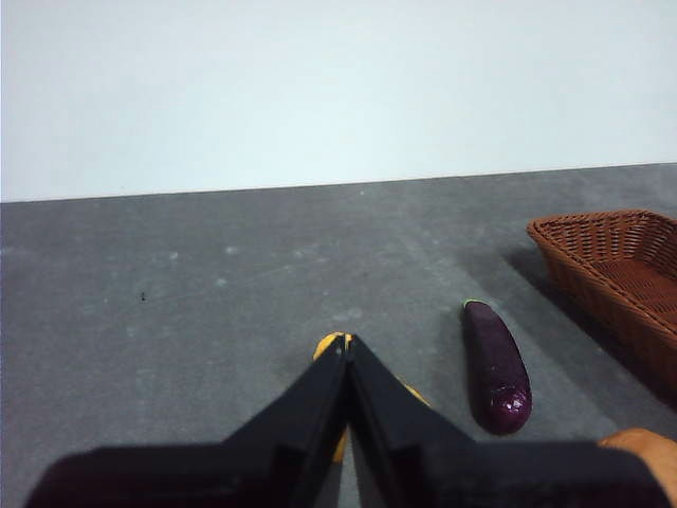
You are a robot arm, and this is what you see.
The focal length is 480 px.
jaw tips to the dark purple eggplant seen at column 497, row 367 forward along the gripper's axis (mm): 203
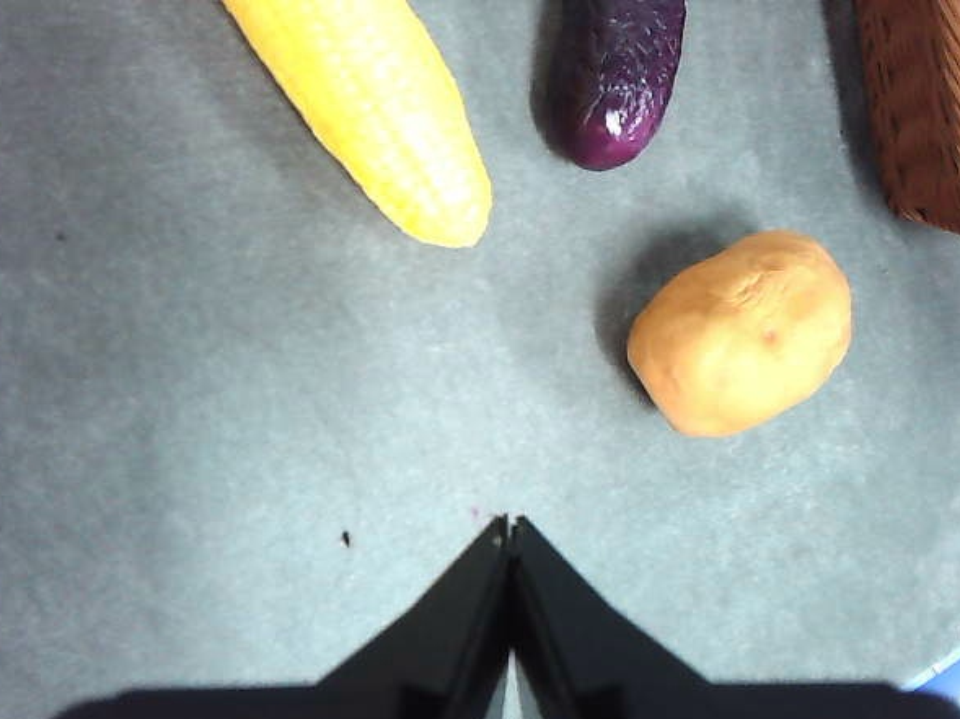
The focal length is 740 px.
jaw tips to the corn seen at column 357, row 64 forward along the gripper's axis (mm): 97
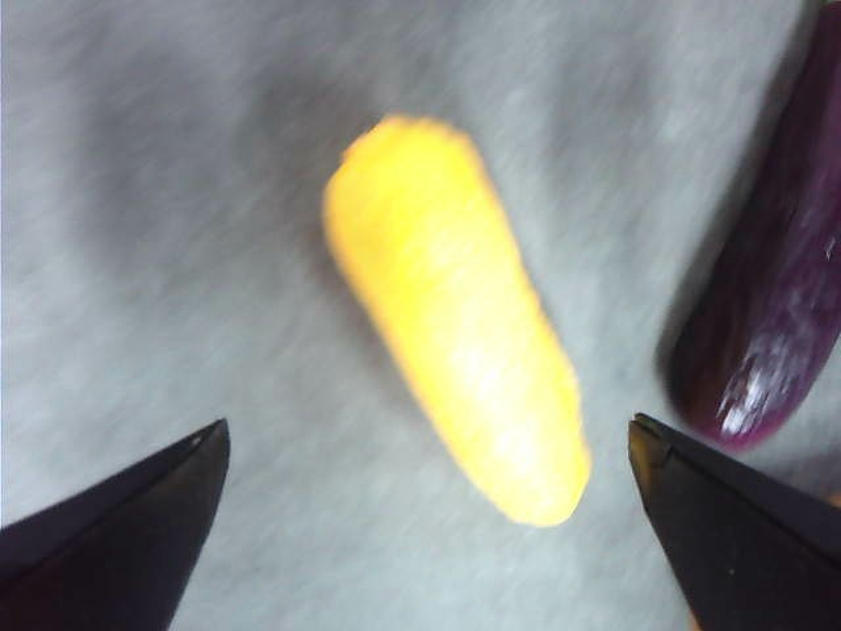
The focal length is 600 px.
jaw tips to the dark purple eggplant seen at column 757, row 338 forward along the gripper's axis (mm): 62
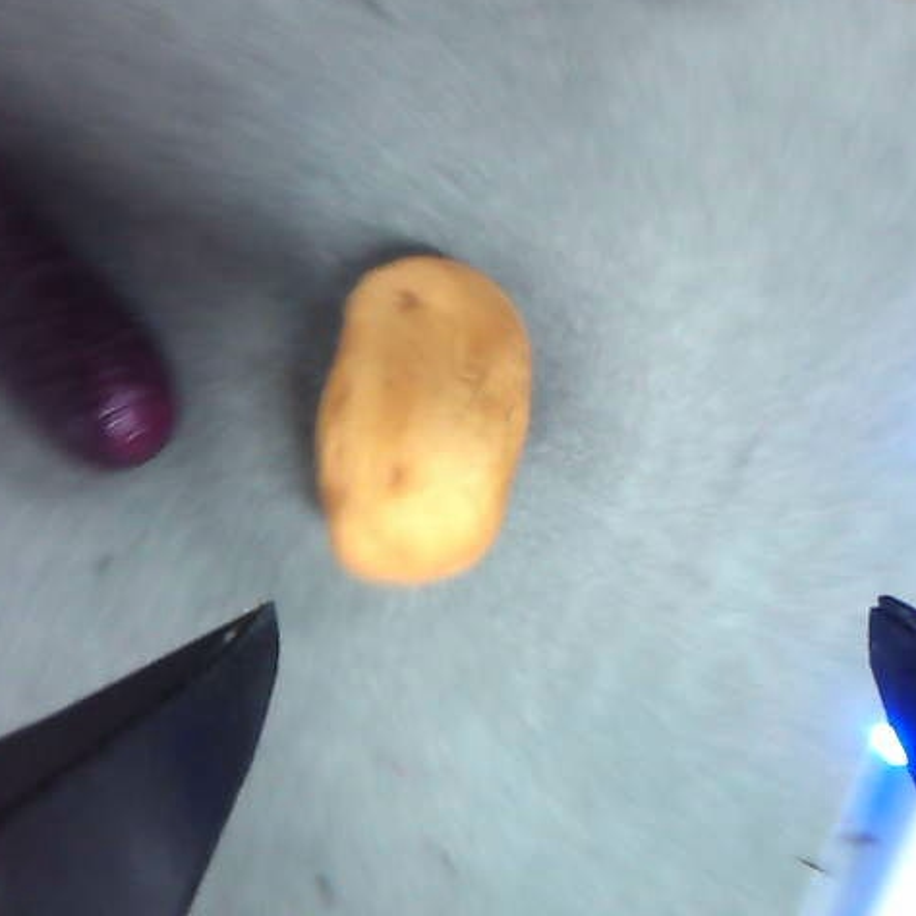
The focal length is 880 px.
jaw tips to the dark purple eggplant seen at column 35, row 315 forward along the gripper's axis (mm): 128
